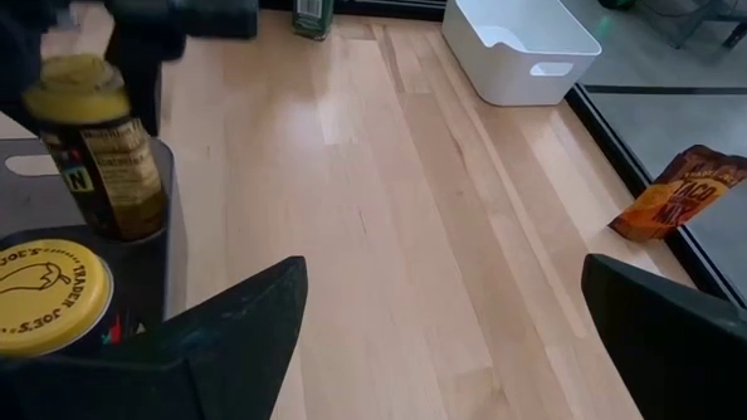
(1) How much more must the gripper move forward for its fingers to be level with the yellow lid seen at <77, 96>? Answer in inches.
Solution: ~3.7in
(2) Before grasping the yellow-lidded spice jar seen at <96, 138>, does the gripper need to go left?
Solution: yes
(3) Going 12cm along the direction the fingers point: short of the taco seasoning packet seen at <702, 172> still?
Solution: yes
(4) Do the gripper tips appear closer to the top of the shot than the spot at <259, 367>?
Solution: yes
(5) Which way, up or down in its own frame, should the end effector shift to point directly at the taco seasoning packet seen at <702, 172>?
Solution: down
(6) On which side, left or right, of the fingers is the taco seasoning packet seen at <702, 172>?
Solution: right
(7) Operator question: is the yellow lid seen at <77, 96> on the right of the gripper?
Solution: no
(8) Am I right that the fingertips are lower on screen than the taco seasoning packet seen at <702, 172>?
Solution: yes
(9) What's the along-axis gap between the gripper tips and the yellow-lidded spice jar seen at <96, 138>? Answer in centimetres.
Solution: ~10.1cm
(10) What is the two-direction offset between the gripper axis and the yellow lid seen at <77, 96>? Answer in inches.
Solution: 6.2in to the left and 1.5in up
